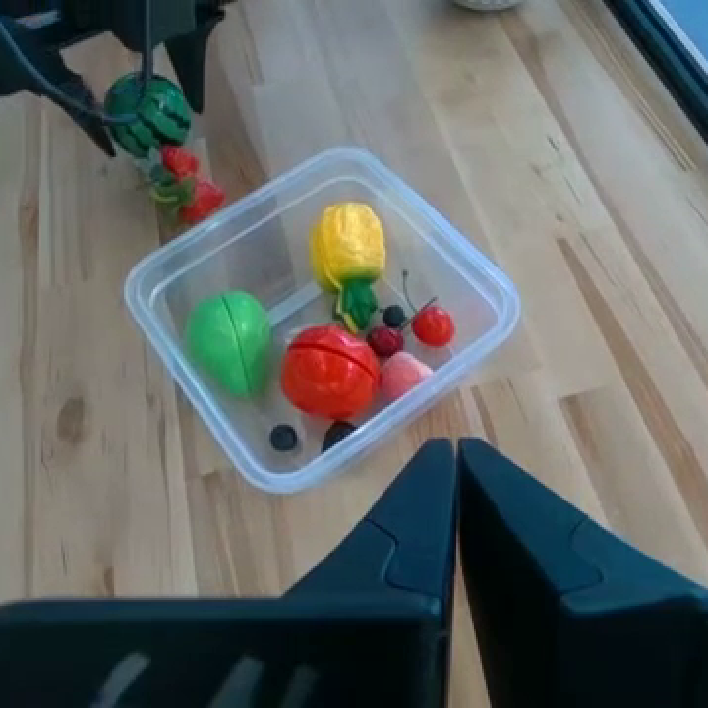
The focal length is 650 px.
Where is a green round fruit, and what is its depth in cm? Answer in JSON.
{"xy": [227, 325], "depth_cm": 37.0}
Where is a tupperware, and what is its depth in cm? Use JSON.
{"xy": [240, 252], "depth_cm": 44.3}
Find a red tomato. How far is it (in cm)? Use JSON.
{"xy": [329, 360], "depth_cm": 35.1}
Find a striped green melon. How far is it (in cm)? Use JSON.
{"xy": [162, 126], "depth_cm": 45.3}
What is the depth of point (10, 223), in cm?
46.6
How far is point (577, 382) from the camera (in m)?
0.388
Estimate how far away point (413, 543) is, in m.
0.069
